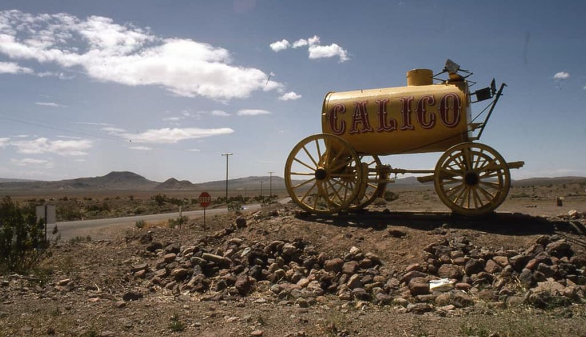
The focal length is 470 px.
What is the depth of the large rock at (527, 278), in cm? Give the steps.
Edge pixels: (527, 268), (527, 288)
Real size ≈ 32.7 cm
Size in the image = 288 − 268 = 20 px
Depth = focal length × real size ÷ size in the image = 470 × 32.7 ÷ 20 = 768.5 cm
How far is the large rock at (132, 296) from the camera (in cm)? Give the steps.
Edge pixels: (121, 296), (143, 294)
Real size ≈ 37.2 cm
Size in the image = √((143 − 121)² + (296 − 294)²) = 22 px
Depth = focal length × real size ÷ size in the image = 470 × 37.2 ÷ 22 = 794.7 cm
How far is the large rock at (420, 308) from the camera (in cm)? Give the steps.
Edge pixels: (406, 308), (433, 308)
Real size ≈ 37.8 cm
Size in the image = 433 − 406 = 27 px
Depth = focal length × real size ÷ size in the image = 470 × 37.8 ÷ 27 = 658.0 cm
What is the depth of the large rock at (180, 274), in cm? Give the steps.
Edge pixels: (170, 274), (189, 274)
Real size ≈ 36.5 cm
Size in the image = 189 − 170 = 19 px
Depth = focal length × real size ÷ size in the image = 470 × 36.5 ÷ 19 = 902.9 cm
